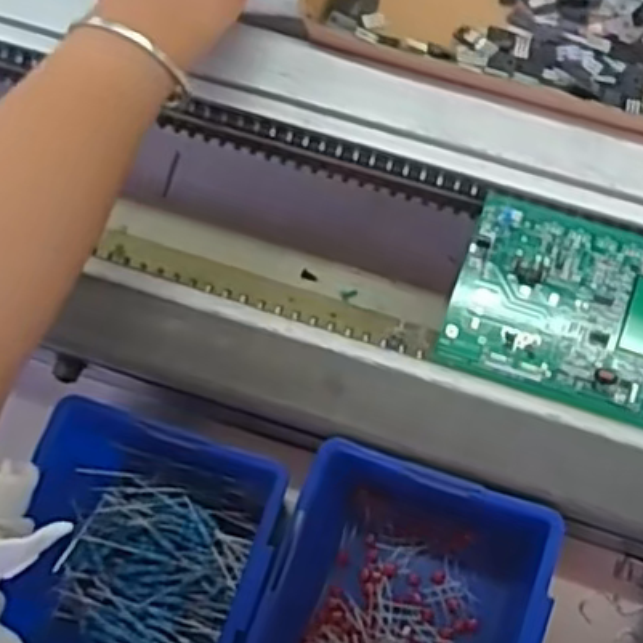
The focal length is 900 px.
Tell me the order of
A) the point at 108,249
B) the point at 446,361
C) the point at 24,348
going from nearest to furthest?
1. the point at 24,348
2. the point at 446,361
3. the point at 108,249

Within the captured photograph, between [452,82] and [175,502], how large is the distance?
0.863 ft

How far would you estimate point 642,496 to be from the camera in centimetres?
39.7

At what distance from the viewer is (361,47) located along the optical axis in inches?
19.65

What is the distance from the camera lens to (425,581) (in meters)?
0.453

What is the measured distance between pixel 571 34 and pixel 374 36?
0.355 feet

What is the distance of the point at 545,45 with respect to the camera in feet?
1.579

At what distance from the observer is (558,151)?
1.482 feet

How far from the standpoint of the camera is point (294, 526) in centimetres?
41.5

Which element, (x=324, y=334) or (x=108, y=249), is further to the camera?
(x=108, y=249)

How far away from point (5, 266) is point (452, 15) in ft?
0.901

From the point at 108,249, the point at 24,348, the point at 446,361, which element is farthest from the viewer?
the point at 108,249

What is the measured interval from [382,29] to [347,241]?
0.158 m

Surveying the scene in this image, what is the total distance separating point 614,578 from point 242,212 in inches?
13.53

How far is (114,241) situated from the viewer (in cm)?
61.5

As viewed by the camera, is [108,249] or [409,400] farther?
[108,249]

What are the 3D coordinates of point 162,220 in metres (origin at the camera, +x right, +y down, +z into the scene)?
(-0.104, -0.067, 0.627)

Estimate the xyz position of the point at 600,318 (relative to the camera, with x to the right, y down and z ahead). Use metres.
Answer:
(0.139, -0.002, 0.436)

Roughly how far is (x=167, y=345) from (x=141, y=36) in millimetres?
146

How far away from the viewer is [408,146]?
0.475 m

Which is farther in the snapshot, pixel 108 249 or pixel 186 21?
pixel 108 249

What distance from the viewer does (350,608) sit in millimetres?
455

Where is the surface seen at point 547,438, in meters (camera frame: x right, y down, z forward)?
(0.107, 0.055, 0.415)
